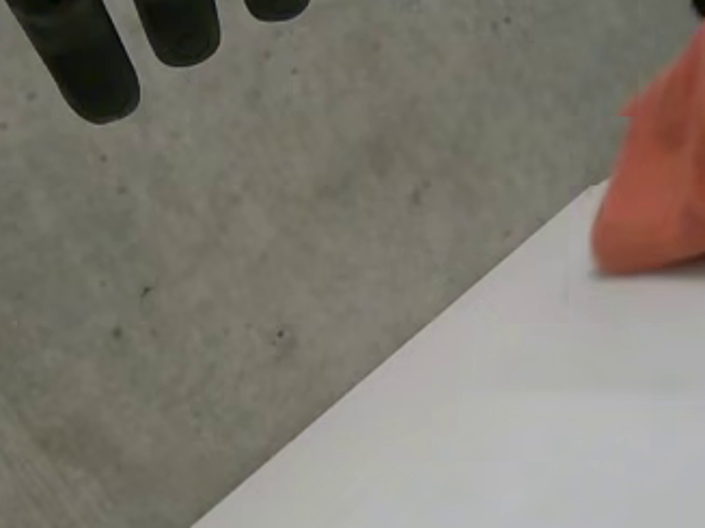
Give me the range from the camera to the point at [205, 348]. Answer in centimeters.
approx. 68.3 cm
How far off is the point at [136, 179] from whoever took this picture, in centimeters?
approx. 67.2 cm
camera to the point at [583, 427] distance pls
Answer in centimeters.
approx. 45.3 cm
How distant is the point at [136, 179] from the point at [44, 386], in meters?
approx. 0.170 m
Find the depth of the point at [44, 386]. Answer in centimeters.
approx. 61.4 cm
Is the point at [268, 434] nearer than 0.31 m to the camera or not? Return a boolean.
false
